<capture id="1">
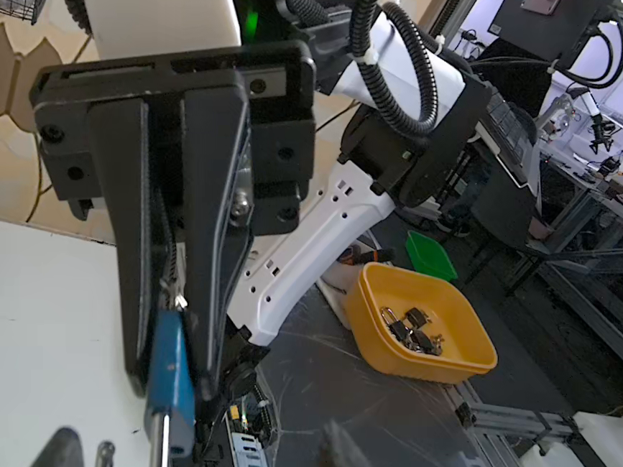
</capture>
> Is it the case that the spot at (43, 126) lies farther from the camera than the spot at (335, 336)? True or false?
false
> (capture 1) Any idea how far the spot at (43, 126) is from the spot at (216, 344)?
3.5 inches
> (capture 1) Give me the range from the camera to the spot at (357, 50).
8.8 inches
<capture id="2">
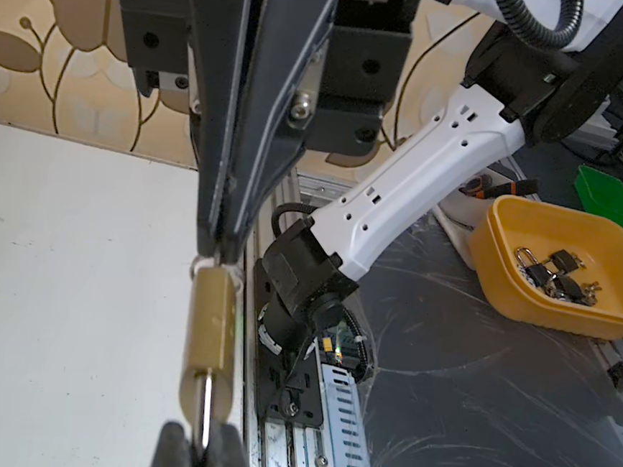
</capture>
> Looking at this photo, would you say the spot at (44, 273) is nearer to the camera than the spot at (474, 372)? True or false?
true
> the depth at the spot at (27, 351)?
17.6 inches
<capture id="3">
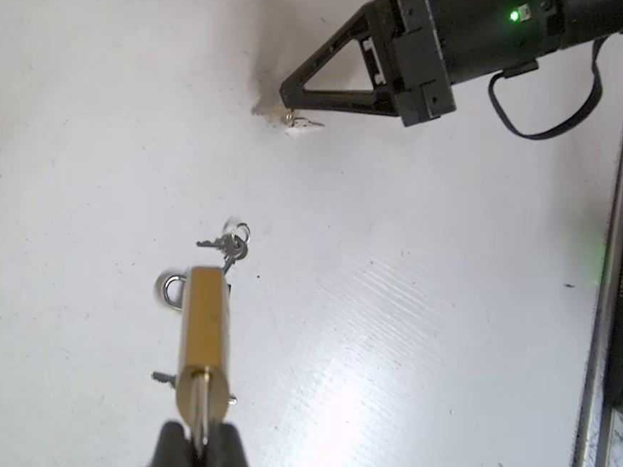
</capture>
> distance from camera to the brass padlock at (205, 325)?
4.0 inches
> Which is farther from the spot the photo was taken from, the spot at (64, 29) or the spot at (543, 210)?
the spot at (543, 210)
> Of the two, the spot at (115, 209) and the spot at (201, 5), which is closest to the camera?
the spot at (115, 209)
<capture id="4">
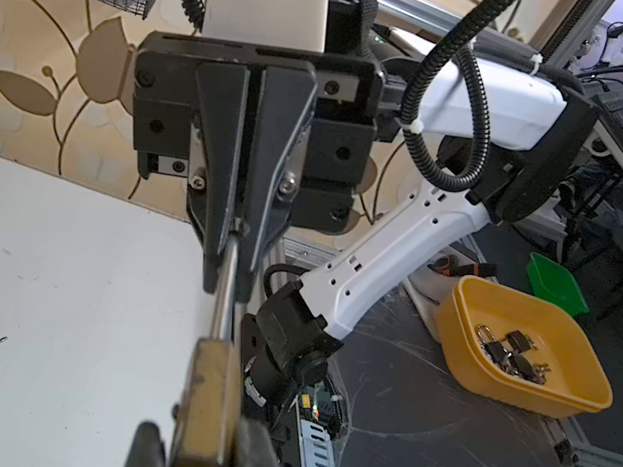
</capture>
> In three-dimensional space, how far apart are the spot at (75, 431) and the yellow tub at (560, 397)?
26.4 inches
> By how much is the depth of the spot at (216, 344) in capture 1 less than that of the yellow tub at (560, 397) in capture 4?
26.8 inches
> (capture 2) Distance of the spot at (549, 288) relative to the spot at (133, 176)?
24.3 inches
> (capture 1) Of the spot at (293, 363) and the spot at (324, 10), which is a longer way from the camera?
the spot at (293, 363)
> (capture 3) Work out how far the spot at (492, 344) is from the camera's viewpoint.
15.2 inches
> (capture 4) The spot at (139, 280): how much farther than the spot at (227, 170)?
19.4 inches
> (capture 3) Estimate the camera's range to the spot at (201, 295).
4.2 inches
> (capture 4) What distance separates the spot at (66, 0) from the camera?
23.9 inches
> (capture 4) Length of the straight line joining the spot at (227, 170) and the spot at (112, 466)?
17.0 inches
